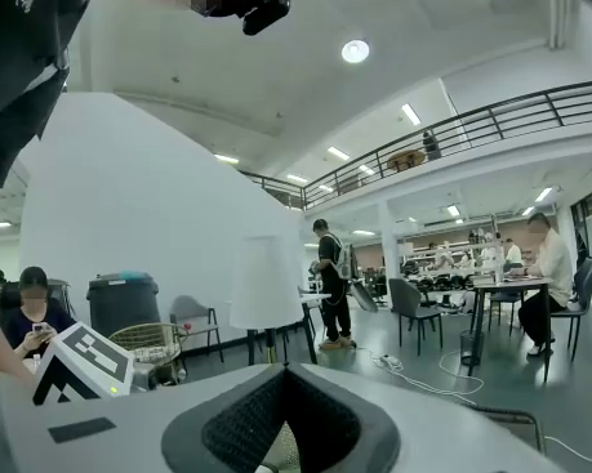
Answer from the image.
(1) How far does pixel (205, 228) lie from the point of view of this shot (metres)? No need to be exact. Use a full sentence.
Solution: Pixel (205, 228) appears at a camera distance of 2.4 m.
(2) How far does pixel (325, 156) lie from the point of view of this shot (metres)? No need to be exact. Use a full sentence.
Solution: Pixel (325, 156) appears at a camera distance of 7.1 m.
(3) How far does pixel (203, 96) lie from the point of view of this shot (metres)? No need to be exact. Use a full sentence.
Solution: Pixel (203, 96) appears at a camera distance of 4.5 m.
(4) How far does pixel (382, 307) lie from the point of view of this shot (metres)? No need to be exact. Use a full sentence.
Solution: Pixel (382, 307) appears at a camera distance of 4.1 m.
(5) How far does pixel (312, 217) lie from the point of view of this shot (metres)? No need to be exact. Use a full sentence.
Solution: Pixel (312, 217) appears at a camera distance of 5.5 m.
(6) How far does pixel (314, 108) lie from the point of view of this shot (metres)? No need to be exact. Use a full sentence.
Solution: Pixel (314, 108) appears at a camera distance of 5.2 m.
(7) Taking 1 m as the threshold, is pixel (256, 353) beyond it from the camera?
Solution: Yep
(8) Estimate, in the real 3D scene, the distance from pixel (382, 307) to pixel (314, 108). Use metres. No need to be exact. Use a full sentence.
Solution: The actual distance between pixel (382, 307) and pixel (314, 108) is close to 5.5 m.
